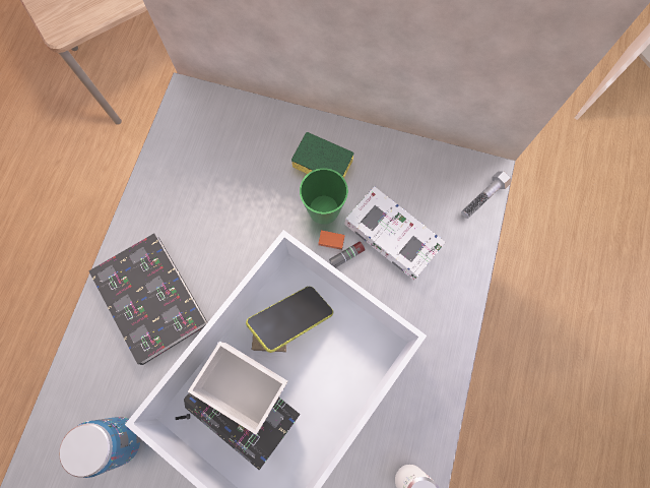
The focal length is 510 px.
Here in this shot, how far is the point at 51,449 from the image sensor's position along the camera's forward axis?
0.903 m

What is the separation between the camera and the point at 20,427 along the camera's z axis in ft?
5.379

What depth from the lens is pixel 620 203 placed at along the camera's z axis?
6.042 ft

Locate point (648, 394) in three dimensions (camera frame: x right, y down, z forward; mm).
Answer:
(1058, 493, 1665)

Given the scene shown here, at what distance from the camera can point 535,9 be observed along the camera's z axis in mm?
702

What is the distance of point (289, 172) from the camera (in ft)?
3.426

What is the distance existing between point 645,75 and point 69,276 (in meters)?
2.274

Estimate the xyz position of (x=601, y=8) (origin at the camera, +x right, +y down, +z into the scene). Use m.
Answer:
(0.364, -0.309, 0.670)

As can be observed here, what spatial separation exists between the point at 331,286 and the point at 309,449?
0.968 ft

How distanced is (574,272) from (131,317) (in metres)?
1.482

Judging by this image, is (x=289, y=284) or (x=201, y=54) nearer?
(x=289, y=284)

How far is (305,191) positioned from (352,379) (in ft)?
1.173

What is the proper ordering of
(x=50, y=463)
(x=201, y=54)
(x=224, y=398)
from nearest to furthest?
(x=224, y=398)
(x=50, y=463)
(x=201, y=54)

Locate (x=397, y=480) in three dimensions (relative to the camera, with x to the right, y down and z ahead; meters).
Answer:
(0.122, 0.397, 0.857)

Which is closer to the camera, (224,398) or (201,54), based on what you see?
(224,398)

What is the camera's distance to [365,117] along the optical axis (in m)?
1.101

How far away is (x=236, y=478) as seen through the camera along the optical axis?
0.888m

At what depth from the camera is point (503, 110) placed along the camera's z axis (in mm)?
938

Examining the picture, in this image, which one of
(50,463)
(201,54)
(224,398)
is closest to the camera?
(224,398)

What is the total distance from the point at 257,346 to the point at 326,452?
0.223 m

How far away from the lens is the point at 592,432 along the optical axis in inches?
64.36

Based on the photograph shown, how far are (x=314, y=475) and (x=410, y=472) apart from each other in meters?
0.174

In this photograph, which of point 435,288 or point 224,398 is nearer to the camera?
point 224,398
